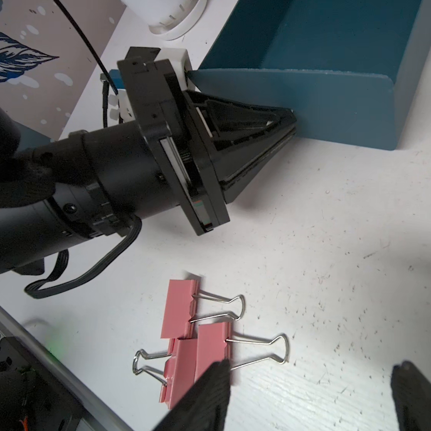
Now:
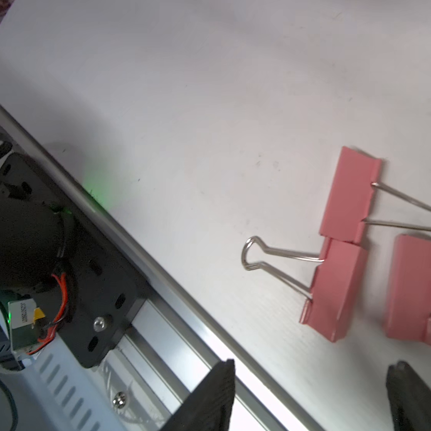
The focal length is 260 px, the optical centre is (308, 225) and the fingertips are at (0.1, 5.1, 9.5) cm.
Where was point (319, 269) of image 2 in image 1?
[168, 361]
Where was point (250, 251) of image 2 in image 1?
[138, 360]
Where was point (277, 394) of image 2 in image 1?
out of view
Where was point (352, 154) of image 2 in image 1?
[176, 281]
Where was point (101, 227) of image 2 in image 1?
[54, 373]
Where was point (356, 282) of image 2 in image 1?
[187, 362]
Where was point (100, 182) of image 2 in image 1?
[56, 340]
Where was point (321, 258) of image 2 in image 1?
[170, 354]
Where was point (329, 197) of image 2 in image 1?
[165, 312]
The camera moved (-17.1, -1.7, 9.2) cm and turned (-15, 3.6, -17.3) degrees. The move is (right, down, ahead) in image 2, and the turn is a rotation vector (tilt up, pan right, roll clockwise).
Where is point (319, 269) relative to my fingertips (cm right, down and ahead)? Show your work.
Same point in image 1: (168, 361)
Lens distortion: small
Corrected for the turn = (168, 361) rotated by (15, -3.6, 17.3) degrees = (134, 241)
Disparity in x = 134 − 319 = -185 px
Pixels from centre = 134 − 308 = -174 px
Depth = (focal length × move right − pixels from centre × move ahead) / disparity = (260 × (-17.1) − (-174) × 9.2) / (-185) = (-4446 − (-1600.8)) / (-185) = -2845.2 / (-185) = 15.4 cm
Right of the camera ≈ 0.7 cm
Down from the camera ≈ 2.4 cm
Offset = (right, down, depth) − fingertips = (0.7, 2.4, 15.4) − (0.1, 5.1, 9.5) = (0.6, -2.7, 5.9) cm
Between the fingers? no
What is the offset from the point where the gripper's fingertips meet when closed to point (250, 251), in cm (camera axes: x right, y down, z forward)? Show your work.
Same point in image 1: (138, 360)
Lens distortion: small
Corrected for the turn = (138, 360) rotated by (15, -3.6, 17.3) degrees = (105, 232)
Disparity in x = 105 − 250 = -145 px
Pixels from centre = 105 − 308 = -203 px
Depth = (focal length × move right − pixels from centre × move ahead) / disparity = (260 × (-17.1) − (-203) × 9.2) / (-145) = (-4446 − (-1867.6)) / (-145) = -2578.4 / (-145) = 17.8 cm
Right of the camera ≈ -4.0 cm
Down from the camera ≈ 1.6 cm
Offset = (right, down, depth) − fingertips = (-4.0, 1.6, 17.8) − (0.1, 5.1, 9.5) = (-4.1, -3.5, 8.3) cm
Between the fingers? no
